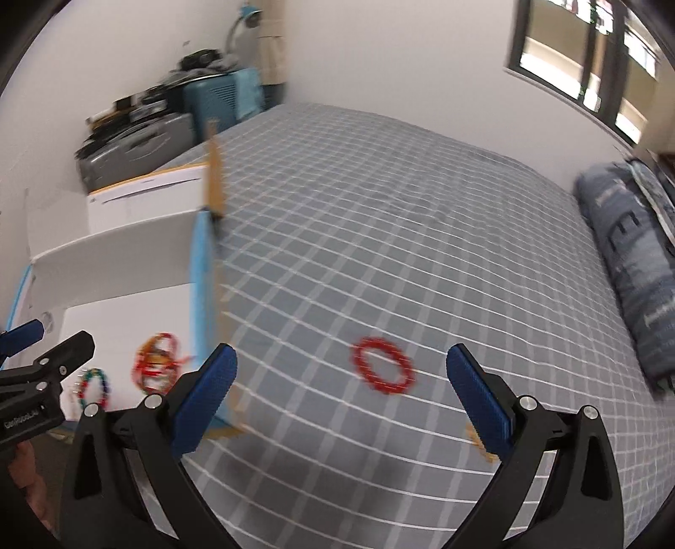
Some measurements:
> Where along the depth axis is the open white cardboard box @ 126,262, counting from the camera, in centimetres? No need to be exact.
about 26 cm
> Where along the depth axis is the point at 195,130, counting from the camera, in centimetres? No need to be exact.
about 76 cm
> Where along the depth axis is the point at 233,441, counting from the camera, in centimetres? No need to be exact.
about 21 cm
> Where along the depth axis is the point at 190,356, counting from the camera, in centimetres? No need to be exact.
about 26 cm
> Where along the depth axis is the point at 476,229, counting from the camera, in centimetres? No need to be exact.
about 55 cm
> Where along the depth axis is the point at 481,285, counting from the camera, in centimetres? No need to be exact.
about 42 cm
